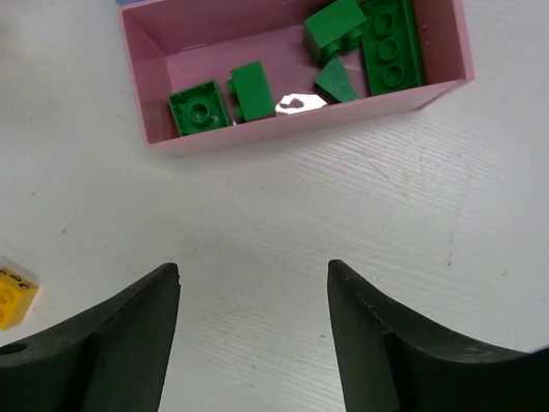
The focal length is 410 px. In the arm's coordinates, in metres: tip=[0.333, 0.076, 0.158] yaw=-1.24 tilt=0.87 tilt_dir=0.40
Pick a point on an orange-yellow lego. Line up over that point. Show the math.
Orange-yellow lego: pixel (2, 296)
Going straight down, the gripper lands at: (274, 243)
Error right in the picture ≈ -0.188 m
Error up in the picture ≈ -0.035 m
Picture right, in the arm's axes = (cos(yaw), sin(yaw)) = (cos(-1.24), sin(-1.24)) = (0.325, -0.946)
Picture up, in the arm's axes = (-sin(yaw), cos(yaw)) = (0.946, 0.325)
Move = error right × picture right + error up × picture up = -0.188 × (0.325, -0.946) + (-0.035) × (0.946, 0.325) = (-0.094, 0.166) m
New position = tip + move = (0.333, 0.076) + (-0.094, 0.166) = (0.239, 0.242) m
Distance to move = √((-0.094)² + 0.166²) = 0.191 m
Lined up already (within 0.02 m)? 0.191 ≥ 0.02, so no
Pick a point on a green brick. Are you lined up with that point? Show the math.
Green brick: pixel (390, 41)
Going straight down, the gripper lands at: (274, 243)
Error right in the picture ≈ 0.074 m
Error up in the picture ≈ 0.126 m
Picture right, in the arm's axes = (cos(yaw), sin(yaw)) = (cos(-1.24), sin(-1.24)) = (0.325, -0.946)
Picture up, in the arm's axes = (-sin(yaw), cos(yaw)) = (0.946, 0.325)
Move = error right × picture right + error up × picture up = 0.074 × (0.325, -0.946) + 0.126 × (0.946, 0.325) = (0.143, -0.029) m
New position = tip + move = (0.333, 0.076) + (0.143, -0.029) = (0.476, 0.047) m
Distance to move = √(0.143² + (-0.029)²) = 0.146 m
Lined up (within 0.02 m)? 0.146 ≥ 0.02, so no
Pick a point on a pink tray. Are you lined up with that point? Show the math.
Pink tray: pixel (186, 38)
Going straight down, the gripper lands at: (274, 243)
Error right in the picture ≈ -0.053 m
Error up in the picture ≈ 0.131 m
Picture right, in the arm's axes = (cos(yaw), sin(yaw)) = (cos(-1.24), sin(-1.24)) = (0.325, -0.946)
Picture up, in the arm's axes = (-sin(yaw), cos(yaw)) = (0.946, 0.325)
Move = error right × picture right + error up × picture up = -0.053 × (0.325, -0.946) + 0.131 × (0.946, 0.325) = (0.107, 0.093) m
New position = tip + move = (0.333, 0.076) + (0.107, 0.093) = (0.440, 0.169) m
Distance to move = √(0.107² + 0.093²) = 0.142 m
Lined up (within 0.02 m)? 0.142 ≥ 0.02, so no
